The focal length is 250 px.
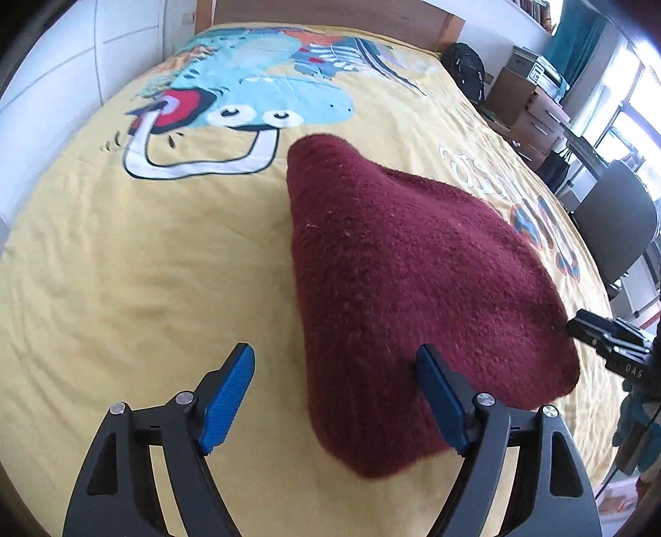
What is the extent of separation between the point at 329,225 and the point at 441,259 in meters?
0.071

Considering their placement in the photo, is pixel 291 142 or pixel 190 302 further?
pixel 291 142

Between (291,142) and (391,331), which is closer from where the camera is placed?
(391,331)

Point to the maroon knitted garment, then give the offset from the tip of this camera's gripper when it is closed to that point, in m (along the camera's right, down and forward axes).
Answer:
(405, 281), offset (0.039, -0.033, -0.002)

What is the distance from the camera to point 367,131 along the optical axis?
0.366 m

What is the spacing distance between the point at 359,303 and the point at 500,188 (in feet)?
1.483

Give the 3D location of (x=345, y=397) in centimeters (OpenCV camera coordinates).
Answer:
(0.7, 5.4, 10.6)

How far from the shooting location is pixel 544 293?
15.6 cm

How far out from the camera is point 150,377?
0.141m

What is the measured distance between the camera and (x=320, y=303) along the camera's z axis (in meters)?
0.126

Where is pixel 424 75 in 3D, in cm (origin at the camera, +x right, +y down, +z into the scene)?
(41.2, -89.8, 79.4)

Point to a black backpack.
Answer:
[467, 70]

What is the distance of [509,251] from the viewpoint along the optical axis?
17.4 centimetres

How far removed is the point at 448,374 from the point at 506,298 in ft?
0.340

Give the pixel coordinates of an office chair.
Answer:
(612, 231)

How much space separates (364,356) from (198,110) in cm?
47.1

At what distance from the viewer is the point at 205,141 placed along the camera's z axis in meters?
0.282

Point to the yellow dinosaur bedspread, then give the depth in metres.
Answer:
(124, 269), 0.171 metres

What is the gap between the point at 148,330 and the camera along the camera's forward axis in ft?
0.515

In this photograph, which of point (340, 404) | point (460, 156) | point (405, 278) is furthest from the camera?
point (460, 156)

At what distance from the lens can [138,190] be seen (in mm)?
217
